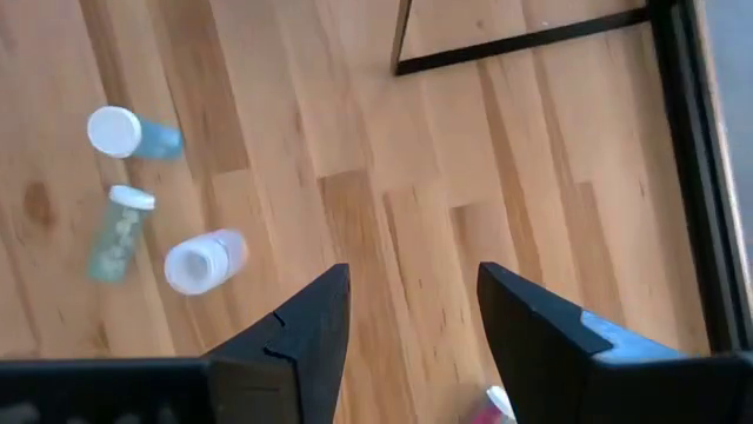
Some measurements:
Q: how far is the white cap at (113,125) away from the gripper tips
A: 20.4 centimetres
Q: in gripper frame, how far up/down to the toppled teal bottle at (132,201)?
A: down: 2.6 centimetres
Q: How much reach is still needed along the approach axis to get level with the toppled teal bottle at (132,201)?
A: 14.0 centimetres
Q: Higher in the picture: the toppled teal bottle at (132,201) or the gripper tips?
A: the toppled teal bottle at (132,201)
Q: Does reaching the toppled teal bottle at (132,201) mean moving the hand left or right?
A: left
